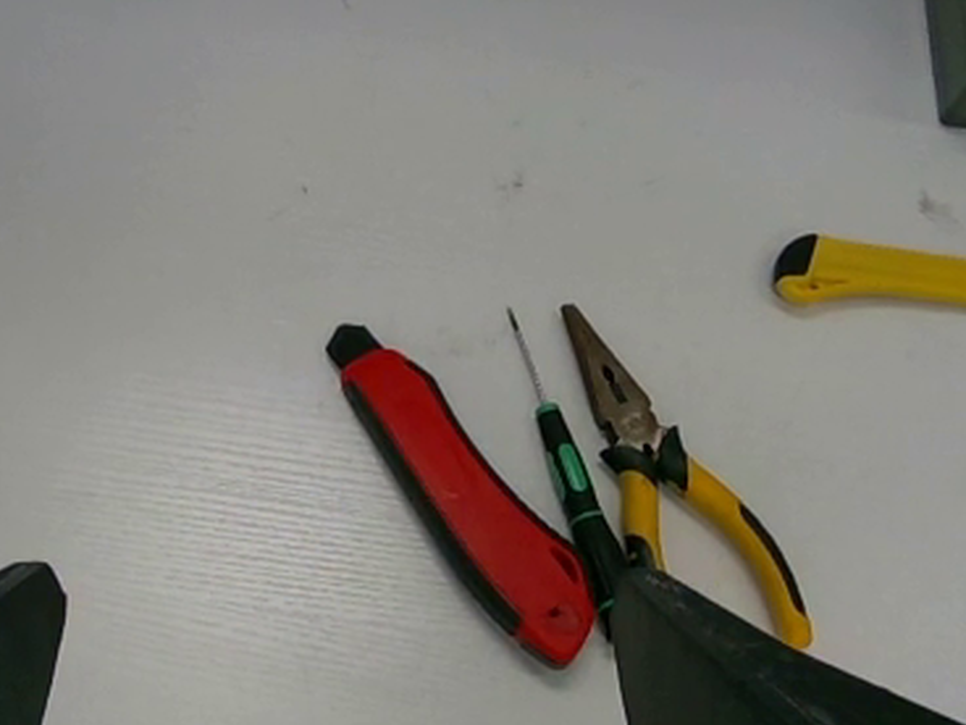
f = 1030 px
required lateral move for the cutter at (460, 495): Right
